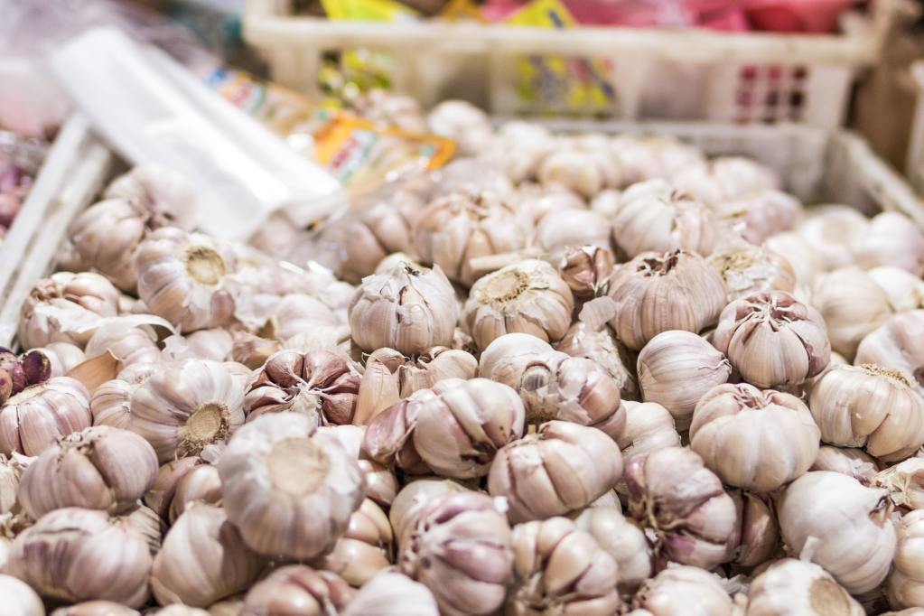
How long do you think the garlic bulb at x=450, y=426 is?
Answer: about 5.9cm
